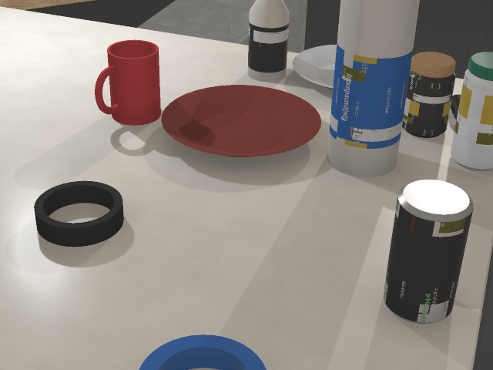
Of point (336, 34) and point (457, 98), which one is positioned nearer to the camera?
point (457, 98)

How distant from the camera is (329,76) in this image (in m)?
1.211

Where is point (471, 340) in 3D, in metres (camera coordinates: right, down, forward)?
(0.205, 0.141, 0.717)

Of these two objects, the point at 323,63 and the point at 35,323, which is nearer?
the point at 35,323

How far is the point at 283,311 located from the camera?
745 mm

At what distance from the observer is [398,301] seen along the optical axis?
73.0cm

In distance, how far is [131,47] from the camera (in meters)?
1.074

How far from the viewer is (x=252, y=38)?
1176mm

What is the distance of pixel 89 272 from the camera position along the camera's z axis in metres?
0.789

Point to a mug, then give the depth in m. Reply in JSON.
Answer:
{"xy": [132, 82], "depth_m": 1.032}

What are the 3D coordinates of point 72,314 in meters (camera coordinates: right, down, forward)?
(-0.163, 0.120, 0.735)

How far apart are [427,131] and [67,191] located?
18.67 inches

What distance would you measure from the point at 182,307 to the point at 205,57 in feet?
2.032

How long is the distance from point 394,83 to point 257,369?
403mm

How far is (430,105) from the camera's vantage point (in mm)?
1022

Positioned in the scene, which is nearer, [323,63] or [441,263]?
[441,263]

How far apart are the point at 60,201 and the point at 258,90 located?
0.361 m

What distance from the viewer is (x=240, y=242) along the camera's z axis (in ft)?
2.753
